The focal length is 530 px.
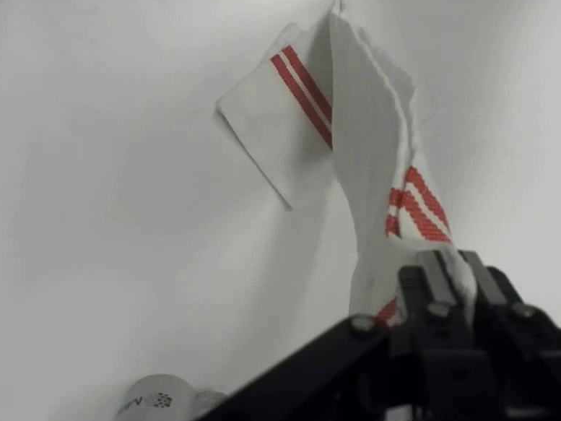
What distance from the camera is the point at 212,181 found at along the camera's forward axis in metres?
0.531

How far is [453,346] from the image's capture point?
10.9cm

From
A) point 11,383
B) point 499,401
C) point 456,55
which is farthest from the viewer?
point 11,383

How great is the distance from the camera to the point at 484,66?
20.25 inches

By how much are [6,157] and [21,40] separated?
10.6 centimetres

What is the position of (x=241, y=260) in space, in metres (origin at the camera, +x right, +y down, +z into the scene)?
(-0.038, 0.051, 0.545)

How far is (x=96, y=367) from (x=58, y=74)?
0.943ft

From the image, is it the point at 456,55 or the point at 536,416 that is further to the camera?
the point at 456,55

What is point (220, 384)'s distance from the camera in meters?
0.569

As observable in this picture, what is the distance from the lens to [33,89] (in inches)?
20.33

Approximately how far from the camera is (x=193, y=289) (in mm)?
550

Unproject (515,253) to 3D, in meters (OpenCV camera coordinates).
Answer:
(0.256, 0.046, 0.550)

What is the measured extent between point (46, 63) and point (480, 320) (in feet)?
1.595

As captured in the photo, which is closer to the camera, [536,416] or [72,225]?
[536,416]

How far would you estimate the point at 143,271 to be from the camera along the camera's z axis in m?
0.547

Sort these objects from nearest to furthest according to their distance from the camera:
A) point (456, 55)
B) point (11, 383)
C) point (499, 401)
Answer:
point (499, 401) → point (456, 55) → point (11, 383)

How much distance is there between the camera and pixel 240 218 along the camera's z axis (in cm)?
53.8

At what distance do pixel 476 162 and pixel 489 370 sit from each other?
1.553 feet

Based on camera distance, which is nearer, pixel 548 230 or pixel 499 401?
pixel 499 401

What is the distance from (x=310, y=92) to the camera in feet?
1.632

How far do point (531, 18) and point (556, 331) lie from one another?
1.597 feet

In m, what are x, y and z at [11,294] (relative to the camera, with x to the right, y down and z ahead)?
(-0.257, 0.082, 0.549)

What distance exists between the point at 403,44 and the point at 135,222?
1.024 ft
